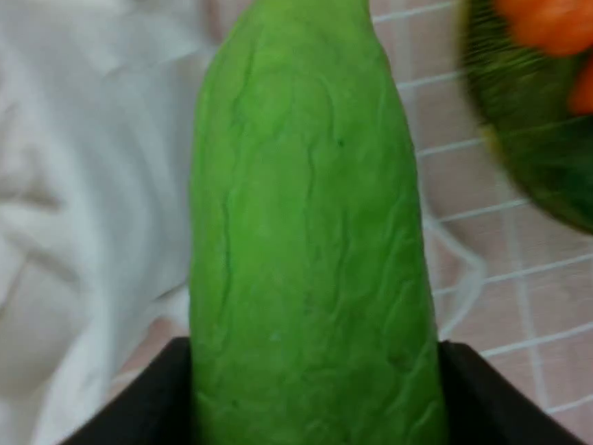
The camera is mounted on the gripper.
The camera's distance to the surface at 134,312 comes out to 23.6 centimeters.
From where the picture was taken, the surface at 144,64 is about 25.5 centimeters away.
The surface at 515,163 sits 34.3 centimeters from the camera.
